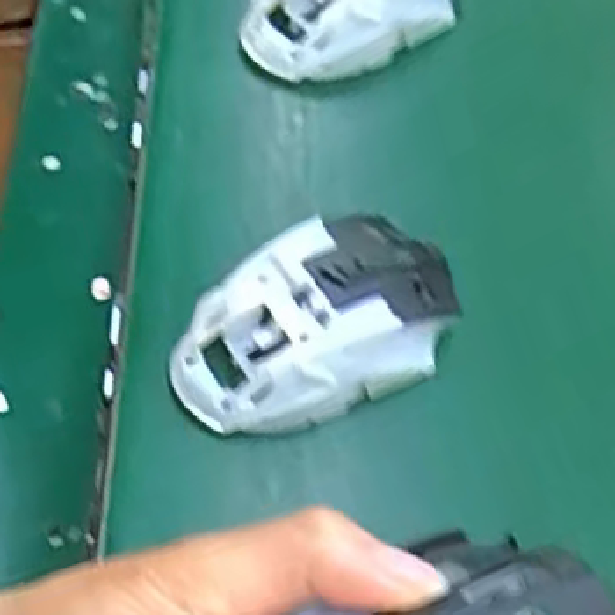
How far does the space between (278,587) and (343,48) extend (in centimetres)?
31.3

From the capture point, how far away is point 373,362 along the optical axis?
0.40 metres

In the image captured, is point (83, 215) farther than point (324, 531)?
Yes

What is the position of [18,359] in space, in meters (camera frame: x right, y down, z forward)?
(-0.110, 0.019, 0.397)

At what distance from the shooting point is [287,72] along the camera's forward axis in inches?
19.41

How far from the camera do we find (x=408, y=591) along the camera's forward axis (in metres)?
0.23

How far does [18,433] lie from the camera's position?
0.38 metres

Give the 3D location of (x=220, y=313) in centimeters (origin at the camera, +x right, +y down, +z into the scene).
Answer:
(-3.2, 0.2, 39.7)

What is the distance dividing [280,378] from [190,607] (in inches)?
6.45

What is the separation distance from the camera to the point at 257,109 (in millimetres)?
487

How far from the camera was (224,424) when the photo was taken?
0.39 meters

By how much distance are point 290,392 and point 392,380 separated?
0.04 meters

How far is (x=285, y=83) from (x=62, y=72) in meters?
0.10

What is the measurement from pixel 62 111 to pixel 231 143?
74 mm

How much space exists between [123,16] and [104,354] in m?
0.18

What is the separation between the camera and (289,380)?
38.5 cm

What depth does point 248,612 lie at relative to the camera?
0.754 ft

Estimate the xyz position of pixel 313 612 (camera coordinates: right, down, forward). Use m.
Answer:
(0.002, 0.069, 0.237)

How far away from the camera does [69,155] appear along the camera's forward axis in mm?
451
